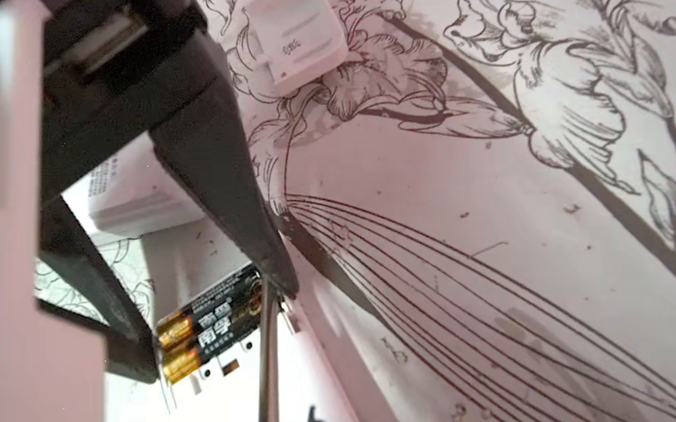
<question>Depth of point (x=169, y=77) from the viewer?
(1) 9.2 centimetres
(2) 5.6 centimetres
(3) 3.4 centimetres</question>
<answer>(1) 9.2 centimetres</answer>
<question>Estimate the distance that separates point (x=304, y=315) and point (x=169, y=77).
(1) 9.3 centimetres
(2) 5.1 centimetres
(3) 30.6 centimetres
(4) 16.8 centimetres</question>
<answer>(1) 9.3 centimetres</answer>
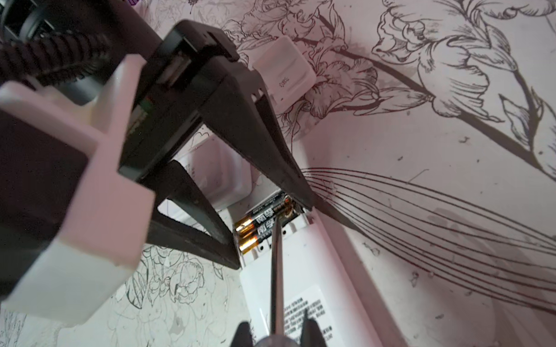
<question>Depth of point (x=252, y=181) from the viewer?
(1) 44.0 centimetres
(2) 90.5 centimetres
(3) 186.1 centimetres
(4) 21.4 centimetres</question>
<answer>(4) 21.4 centimetres</answer>
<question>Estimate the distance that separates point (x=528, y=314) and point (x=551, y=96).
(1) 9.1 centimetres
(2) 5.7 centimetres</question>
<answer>(1) 9.1 centimetres</answer>
